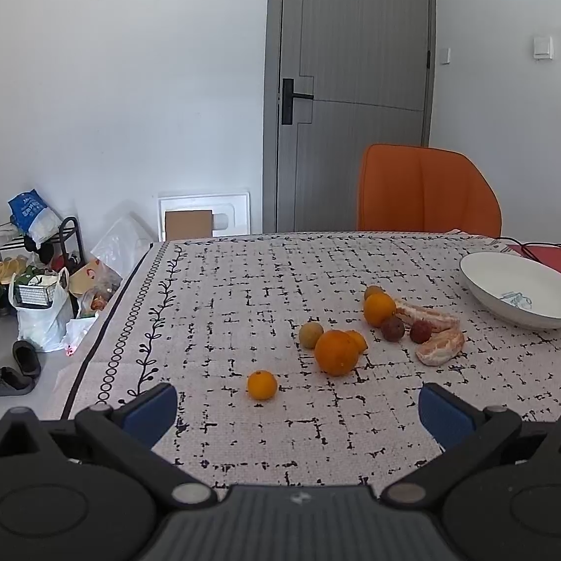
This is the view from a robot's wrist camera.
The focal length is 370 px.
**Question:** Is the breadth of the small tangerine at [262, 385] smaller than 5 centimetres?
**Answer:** yes

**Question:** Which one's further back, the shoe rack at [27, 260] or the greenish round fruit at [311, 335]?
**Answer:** the shoe rack

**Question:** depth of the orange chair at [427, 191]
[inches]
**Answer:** 39.0 inches

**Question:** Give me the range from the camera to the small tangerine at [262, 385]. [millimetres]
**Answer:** 303 millimetres

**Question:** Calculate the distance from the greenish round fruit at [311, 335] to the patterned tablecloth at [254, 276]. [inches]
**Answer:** 7.0 inches

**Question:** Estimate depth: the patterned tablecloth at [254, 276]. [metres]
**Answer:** 0.514 metres

